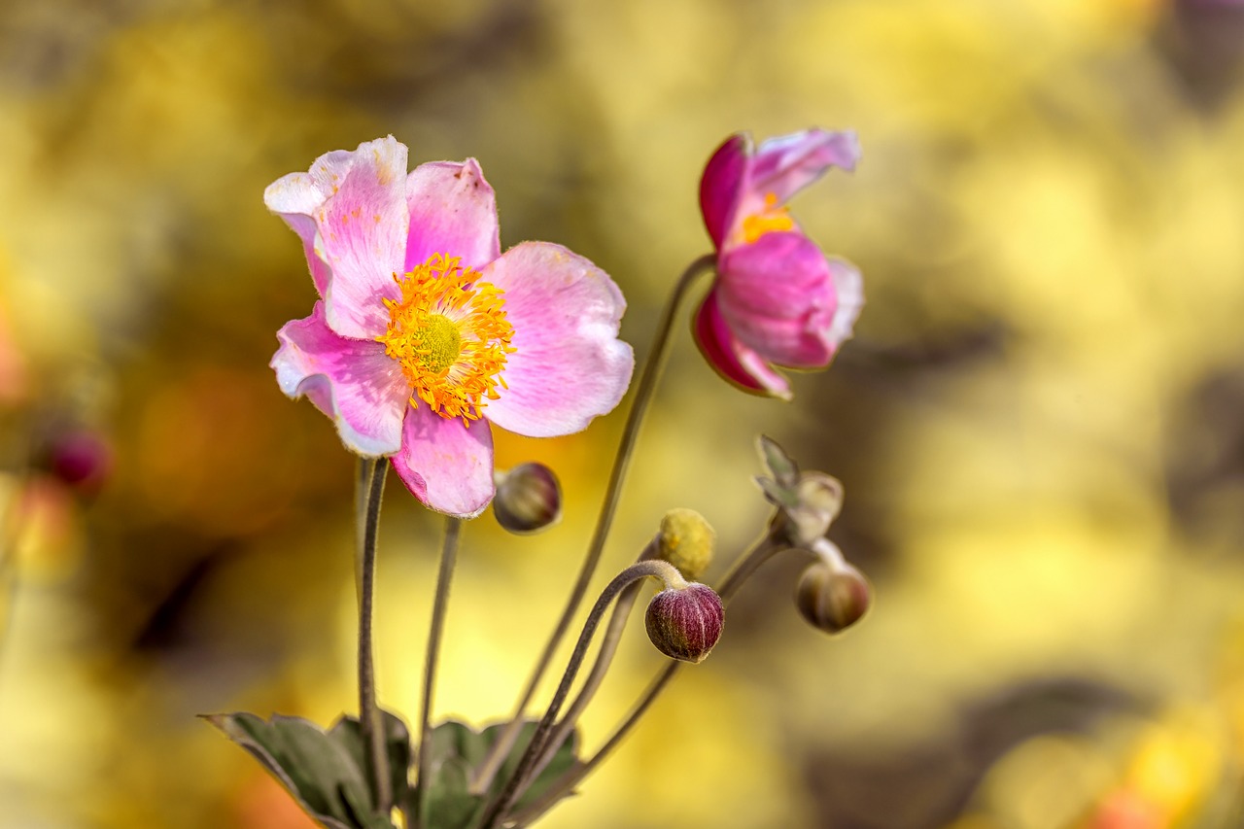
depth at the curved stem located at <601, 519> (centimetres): 25.7
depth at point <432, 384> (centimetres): 23.9
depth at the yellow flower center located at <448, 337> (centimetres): 24.1
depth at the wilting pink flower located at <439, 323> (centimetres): 24.2
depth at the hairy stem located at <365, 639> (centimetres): 24.0
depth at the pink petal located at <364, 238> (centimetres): 23.9
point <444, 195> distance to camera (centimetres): 24.5
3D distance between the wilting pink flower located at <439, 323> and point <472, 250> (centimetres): 1.5
